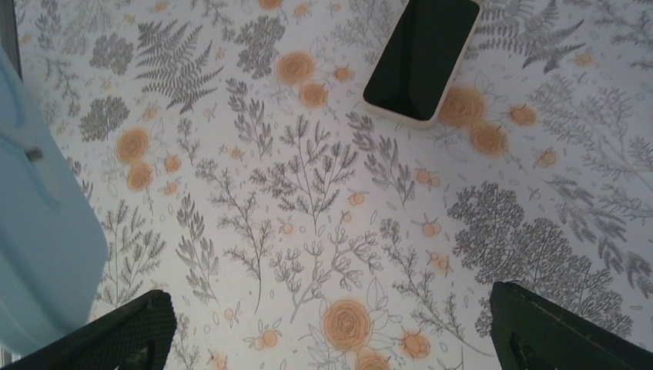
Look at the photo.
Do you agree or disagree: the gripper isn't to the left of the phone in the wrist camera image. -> disagree
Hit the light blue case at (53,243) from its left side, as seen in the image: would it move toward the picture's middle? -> yes
